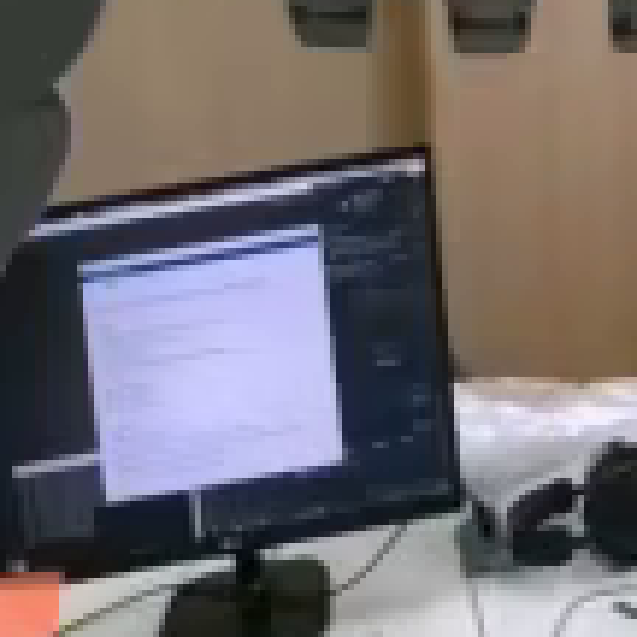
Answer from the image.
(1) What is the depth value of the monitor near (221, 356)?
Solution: 94.5cm
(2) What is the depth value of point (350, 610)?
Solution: 95.7cm
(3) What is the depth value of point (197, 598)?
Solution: 101.6cm
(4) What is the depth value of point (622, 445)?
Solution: 97.6cm
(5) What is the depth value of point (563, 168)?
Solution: 251.2cm
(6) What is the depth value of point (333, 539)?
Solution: 111.6cm
